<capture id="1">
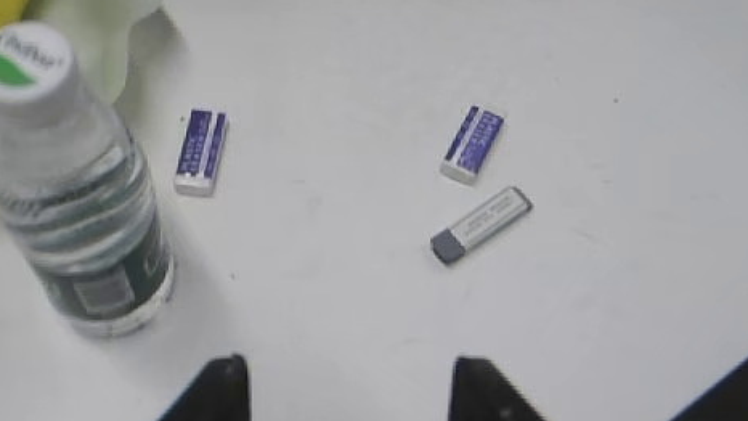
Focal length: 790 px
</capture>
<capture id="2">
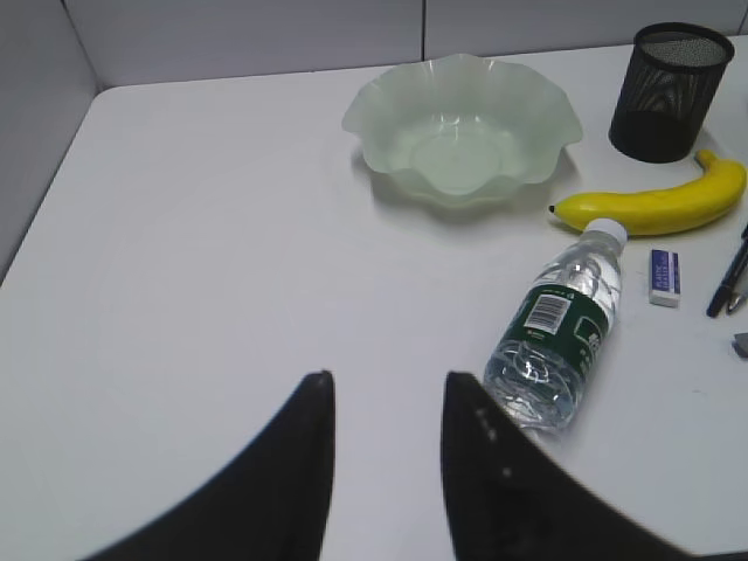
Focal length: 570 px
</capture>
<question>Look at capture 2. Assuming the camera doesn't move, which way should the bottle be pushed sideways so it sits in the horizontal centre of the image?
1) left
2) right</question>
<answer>1) left</answer>
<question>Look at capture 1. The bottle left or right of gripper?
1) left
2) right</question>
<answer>1) left</answer>
